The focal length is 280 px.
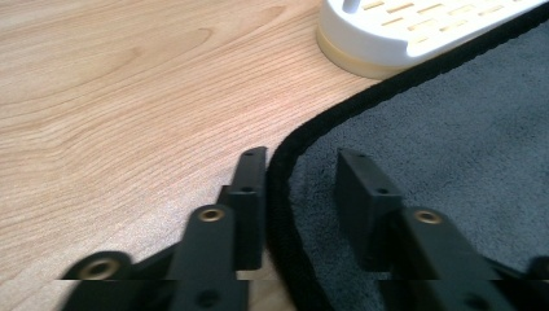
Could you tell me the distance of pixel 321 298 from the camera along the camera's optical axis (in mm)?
79

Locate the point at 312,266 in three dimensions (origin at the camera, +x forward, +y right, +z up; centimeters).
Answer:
(8.4, 1.2, -3.3)

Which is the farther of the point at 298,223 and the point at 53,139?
the point at 53,139

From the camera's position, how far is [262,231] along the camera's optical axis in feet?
0.253

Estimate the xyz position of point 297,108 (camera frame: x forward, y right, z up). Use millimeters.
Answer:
(137, 12, 23)

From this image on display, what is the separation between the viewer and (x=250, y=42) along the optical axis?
6.34 inches

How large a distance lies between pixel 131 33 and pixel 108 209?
0.108 meters

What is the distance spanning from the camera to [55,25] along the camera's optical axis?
0.530 feet

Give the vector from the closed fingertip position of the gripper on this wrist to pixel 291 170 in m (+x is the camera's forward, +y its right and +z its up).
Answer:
(-0.012, -0.004, 0.001)

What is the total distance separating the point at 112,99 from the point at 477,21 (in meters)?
0.198

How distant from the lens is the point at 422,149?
122mm

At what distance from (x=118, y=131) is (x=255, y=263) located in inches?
3.62

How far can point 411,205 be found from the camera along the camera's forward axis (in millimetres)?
93

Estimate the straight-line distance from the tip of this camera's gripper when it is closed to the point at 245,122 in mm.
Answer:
38

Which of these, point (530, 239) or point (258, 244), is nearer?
point (258, 244)

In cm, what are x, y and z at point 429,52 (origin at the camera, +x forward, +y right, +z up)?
(14.1, 7.9, 5.2)

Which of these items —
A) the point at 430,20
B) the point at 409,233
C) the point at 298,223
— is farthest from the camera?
the point at 430,20

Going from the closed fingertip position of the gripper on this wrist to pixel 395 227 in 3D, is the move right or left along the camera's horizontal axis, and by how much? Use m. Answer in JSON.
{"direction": "right", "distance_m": 0.019}

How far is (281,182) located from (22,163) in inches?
4.32

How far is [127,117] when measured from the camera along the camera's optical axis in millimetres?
131

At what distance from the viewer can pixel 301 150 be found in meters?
0.104

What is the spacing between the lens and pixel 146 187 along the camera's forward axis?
11.3 centimetres

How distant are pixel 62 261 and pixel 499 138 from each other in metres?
0.185

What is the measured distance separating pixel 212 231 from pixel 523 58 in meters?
0.192

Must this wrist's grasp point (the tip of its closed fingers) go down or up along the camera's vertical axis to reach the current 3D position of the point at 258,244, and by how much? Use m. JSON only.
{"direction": "down", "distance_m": 0.017}

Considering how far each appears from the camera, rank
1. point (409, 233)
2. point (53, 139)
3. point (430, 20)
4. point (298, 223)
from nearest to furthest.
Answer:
point (409, 233), point (298, 223), point (53, 139), point (430, 20)

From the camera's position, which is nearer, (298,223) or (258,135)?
(298,223)
